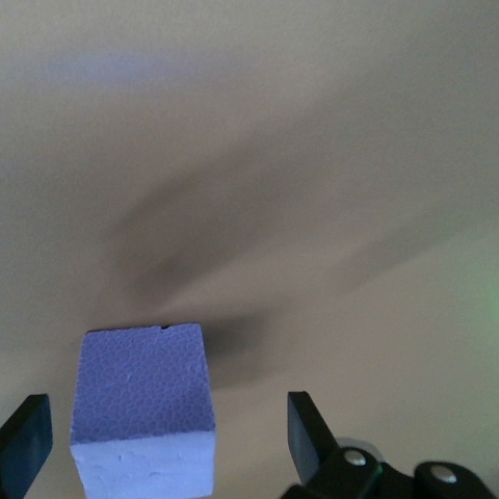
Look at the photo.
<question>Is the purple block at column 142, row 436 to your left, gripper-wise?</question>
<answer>yes</answer>
